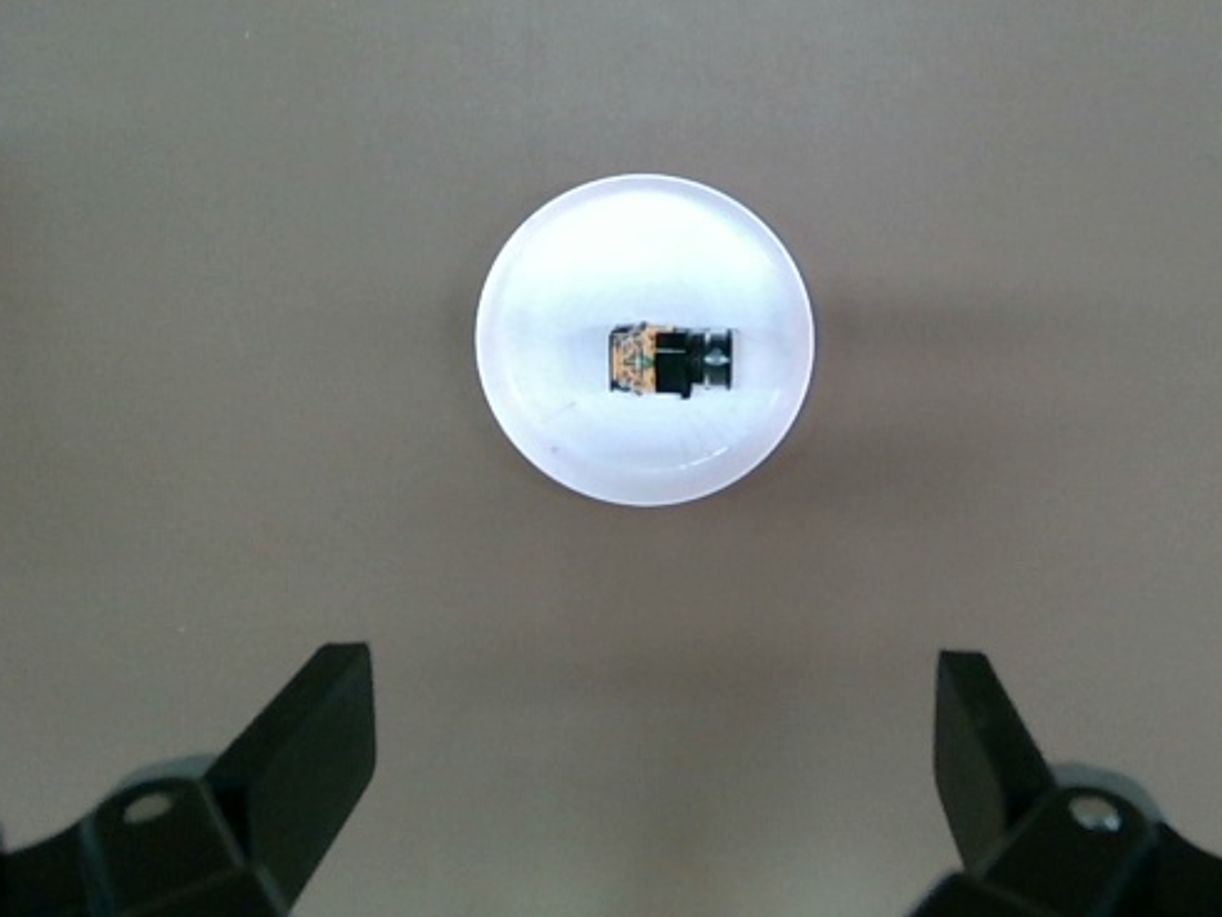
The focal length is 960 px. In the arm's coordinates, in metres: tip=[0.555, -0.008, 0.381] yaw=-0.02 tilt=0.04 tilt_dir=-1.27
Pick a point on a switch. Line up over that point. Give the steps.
Switch: pixel (666, 364)
Spot straight below the gripper: (692, 333)
Gap right in the picture ~ -0.014 m
Gap up in the picture ~ -0.015 m
Picture right, in the arm's axes = (cos(yaw), sin(yaw)) = (cos(-0.02), sin(-0.02)) = (1.000, -0.020)
Picture up, in the arm's axes = (-sin(yaw), cos(yaw)) = (0.020, 1.000)
Move = gap right * picture right + gap up * picture up = -0.014 * (1.000, -0.020) + (-0.015) * (0.020, 1.000) = (-0.014, -0.015) m
Target = tip + move = (0.555, -0.008) + (-0.014, -0.015) = (0.541, -0.023) m
Length of the move = sqrt((-0.014)**2 + (-0.015)**2) = 0.021 m
Lined up to begin with (within 0.02 m)? 0.021 >= 0.02, so no
